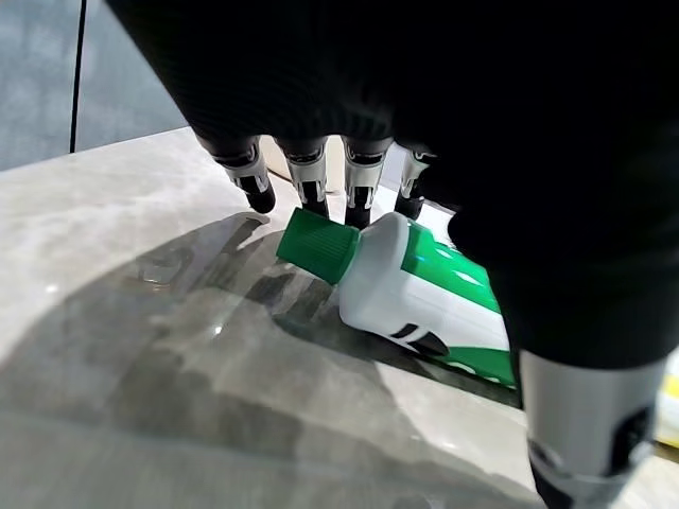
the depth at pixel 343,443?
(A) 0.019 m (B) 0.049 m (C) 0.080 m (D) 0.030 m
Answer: (C)
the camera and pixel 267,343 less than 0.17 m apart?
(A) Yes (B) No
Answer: (A)
